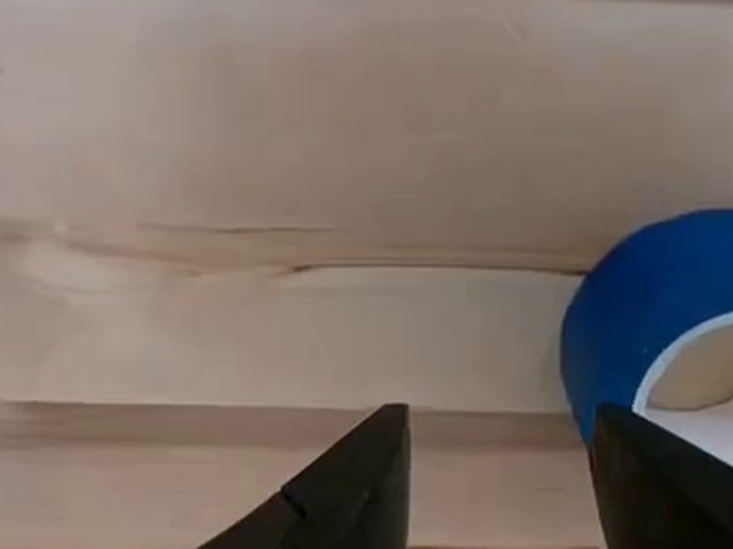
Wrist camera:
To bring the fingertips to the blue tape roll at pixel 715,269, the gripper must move 0.038 meters right, 0.021 meters up and 0.021 meters forward.
